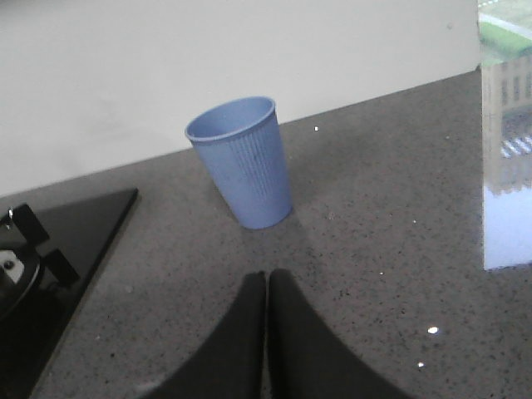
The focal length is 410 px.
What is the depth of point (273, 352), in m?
0.097
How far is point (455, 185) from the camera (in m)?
0.353
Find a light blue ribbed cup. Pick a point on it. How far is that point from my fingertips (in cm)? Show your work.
Where the fingertips would meet: at (271, 301), depth ≈ 11.7 cm
Light blue ribbed cup: at (235, 137), depth ≈ 31.3 cm
Forward = object depth - fingertip depth = 31.3 - 11.7 = 19.6 cm
Right of the fingertips ≈ -2.6 cm
Down from the fingertips ≈ -7.3 cm
Total distance = √(forward² + right² + down²) = √(19.6² + (-2.6)² + (-7.3)²) = 21.1 cm
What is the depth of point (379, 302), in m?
0.273
